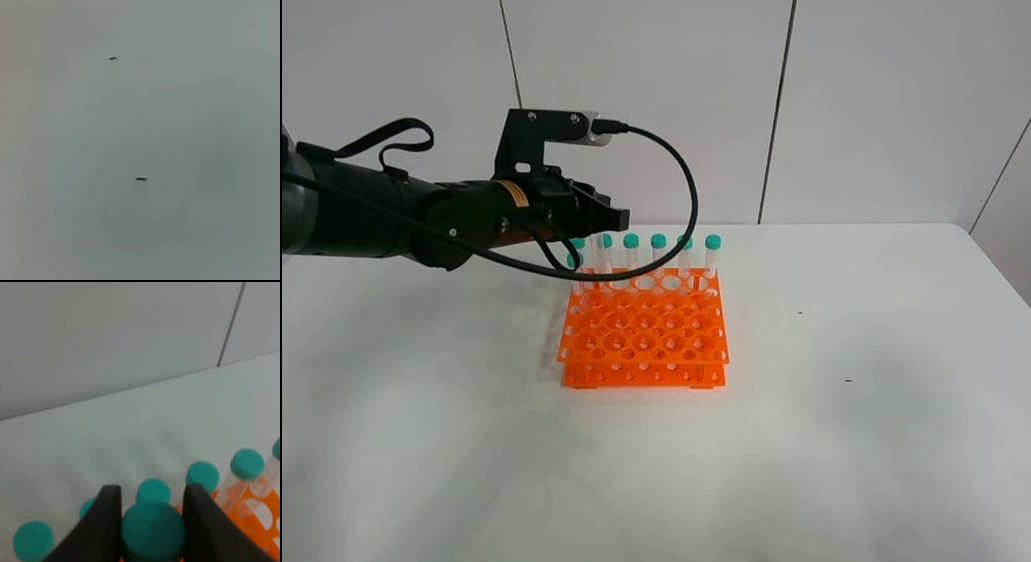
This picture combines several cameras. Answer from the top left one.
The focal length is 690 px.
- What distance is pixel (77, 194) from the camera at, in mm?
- around 462 millimeters
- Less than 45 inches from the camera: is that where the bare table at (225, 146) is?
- yes
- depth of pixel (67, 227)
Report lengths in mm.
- around 445 millimeters
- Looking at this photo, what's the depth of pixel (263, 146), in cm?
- around 48.7 centimeters
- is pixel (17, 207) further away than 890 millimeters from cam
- no
